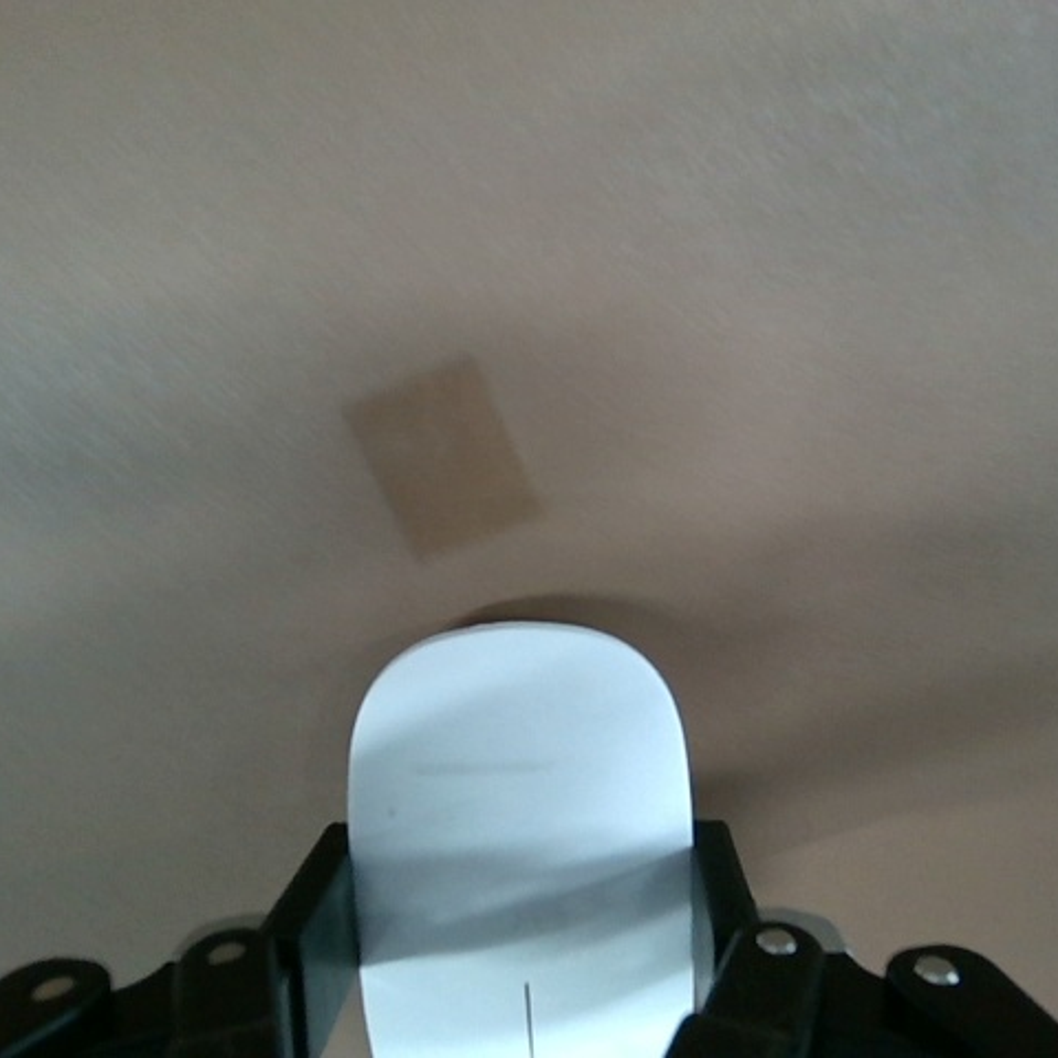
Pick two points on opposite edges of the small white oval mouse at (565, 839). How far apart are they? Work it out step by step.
Actual span ~ 5.8 cm
Edges: (351, 842), (691, 838)
Span in pixels = sqrt((691 - 351)**2 + (842 - 838)**2) = 340 px
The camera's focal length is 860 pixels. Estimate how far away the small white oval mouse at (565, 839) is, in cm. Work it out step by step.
Distance = focal length * actual span / span in pixels = 860 * 5.8 / 340 = 14.7 cm
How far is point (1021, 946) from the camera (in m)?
0.18
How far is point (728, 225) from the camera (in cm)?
13.6
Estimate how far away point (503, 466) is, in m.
0.15
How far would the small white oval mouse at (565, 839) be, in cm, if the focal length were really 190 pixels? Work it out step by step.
Distance = focal length * actual span / span in pixels = 190 * 5.8 / 340 = 3.2 cm
